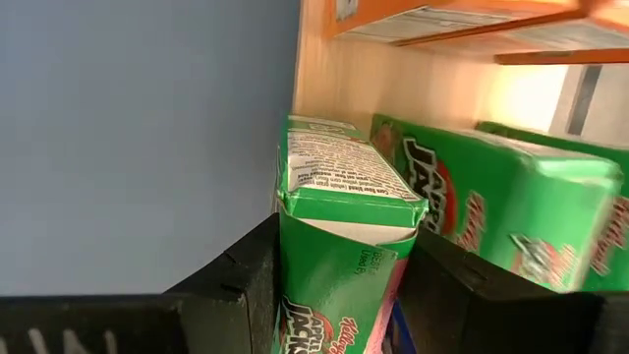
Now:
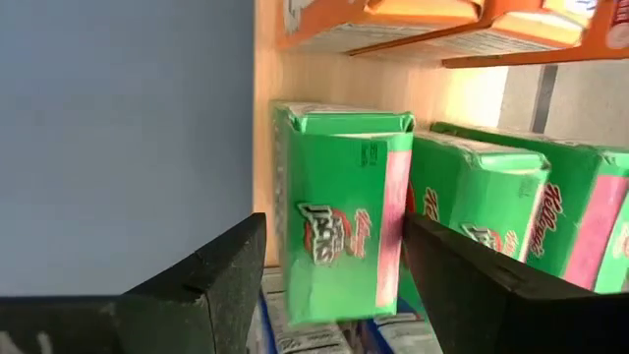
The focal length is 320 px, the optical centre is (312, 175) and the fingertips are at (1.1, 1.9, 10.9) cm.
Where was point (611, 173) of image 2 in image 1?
out of view
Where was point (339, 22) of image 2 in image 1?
[412, 6]
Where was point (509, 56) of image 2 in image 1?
[583, 53]
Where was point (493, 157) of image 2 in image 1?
[554, 161]
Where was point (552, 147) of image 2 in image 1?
[617, 153]
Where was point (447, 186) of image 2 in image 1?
[497, 190]
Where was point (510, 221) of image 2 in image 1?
[567, 233]
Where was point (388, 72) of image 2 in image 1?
[437, 66]
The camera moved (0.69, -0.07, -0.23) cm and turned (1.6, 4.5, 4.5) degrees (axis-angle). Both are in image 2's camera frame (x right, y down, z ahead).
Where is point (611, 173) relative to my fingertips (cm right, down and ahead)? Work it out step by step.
Match in image 1: out of view, so can't triangulate
Estimated depth ≈ 13.2 cm
Right of the camera ≈ 12.5 cm
Down from the camera ≈ -0.1 cm
From the fingertips = (right, down, depth) - fingertips = (12.5, -0.1, 13.2) - (1.1, 1.9, 10.9) = (11.4, -2.0, 2.3) cm
Between the fingers? no
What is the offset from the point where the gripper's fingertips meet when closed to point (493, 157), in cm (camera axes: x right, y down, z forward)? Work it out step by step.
Match in image 1: (554, 161)
Lens distortion: small
With the camera's turn undone = (554, 161) rotated by (-1.6, -4.5, -4.5) degrees = (515, 153)
Shift in x = 515 - 493 = 22 px
Pixels from centre = 515 - 312 = 203 px
Depth = (focal length · move right - pixels from centre · move ahead) / shift = (320 · 0.69 - 203 · (-0.23)) / 22 = (220.8 - (-46.69)) / 22 = 267.49 / 22 = 12.2 cm
Right of the camera = (x - centre x) · depth / focal length = (493 - 312) · 12.2 / 320 = 6.9 cm
Down from the camera = (y - centre y) · depth / focal length = (157 - 175) · 12.2 / 320 = -0.7 cm
From the fingertips = (right, down, depth) - fingertips = (6.9, -0.7, 12.2) - (1.1, 1.9, 10.9) = (5.8, -2.6, 1.3) cm
Between the fingers? no
